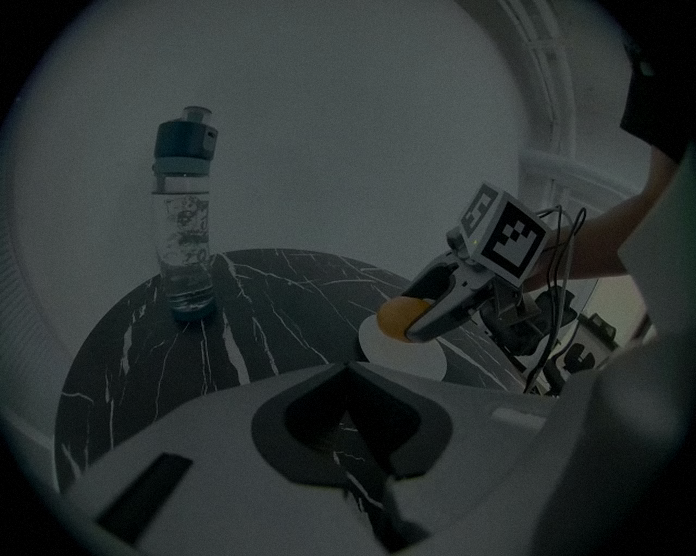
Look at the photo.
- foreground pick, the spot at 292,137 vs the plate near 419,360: plate near 419,360
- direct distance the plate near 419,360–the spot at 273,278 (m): 0.319
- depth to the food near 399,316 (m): 0.203
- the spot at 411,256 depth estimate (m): 0.852
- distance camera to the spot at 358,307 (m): 0.325
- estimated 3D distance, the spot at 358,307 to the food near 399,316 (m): 0.131
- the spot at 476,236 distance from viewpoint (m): 0.118
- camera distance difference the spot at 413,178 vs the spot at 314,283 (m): 0.290
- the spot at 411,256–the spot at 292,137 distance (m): 0.760
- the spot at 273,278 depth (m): 0.336
